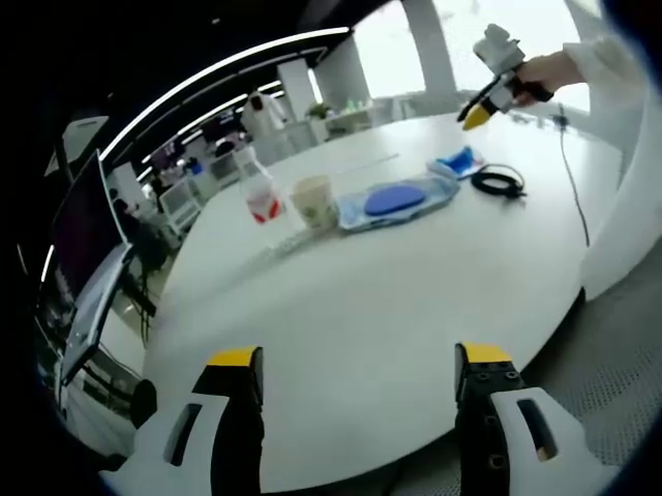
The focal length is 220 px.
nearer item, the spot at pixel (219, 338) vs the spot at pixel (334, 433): spot at pixel (334, 433)
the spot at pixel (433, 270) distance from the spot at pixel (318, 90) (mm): 5846
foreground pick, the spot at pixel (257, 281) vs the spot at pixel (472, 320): spot at pixel (472, 320)
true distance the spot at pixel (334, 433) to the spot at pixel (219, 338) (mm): 203
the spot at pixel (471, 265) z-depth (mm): 236
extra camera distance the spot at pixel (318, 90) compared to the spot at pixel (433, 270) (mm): 4057
